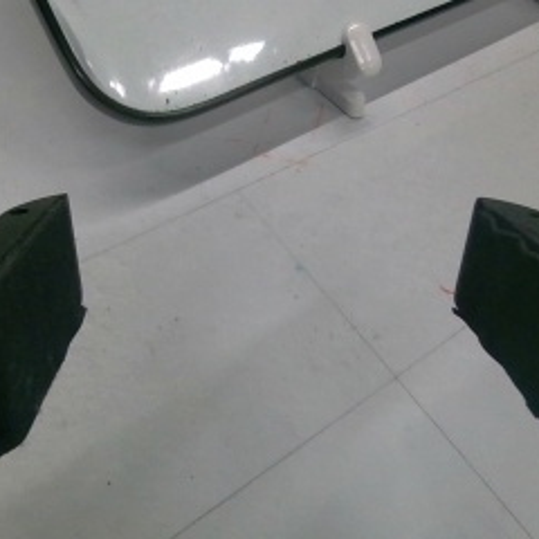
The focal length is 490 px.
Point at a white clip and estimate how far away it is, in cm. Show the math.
Pixel: (331, 77)
Endpoints: (329, 97), (376, 49)
Span in the image = √((376 - 329)² + (97 - 49)²) = 67 px
Real span ≈ 3.0 cm
Distance from the camera = focal length · real span / span in the image = 490 · 3.0 / 67 = 21.9 cm
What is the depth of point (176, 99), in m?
0.17
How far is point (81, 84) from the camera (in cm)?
16.2
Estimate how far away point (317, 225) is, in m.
0.19
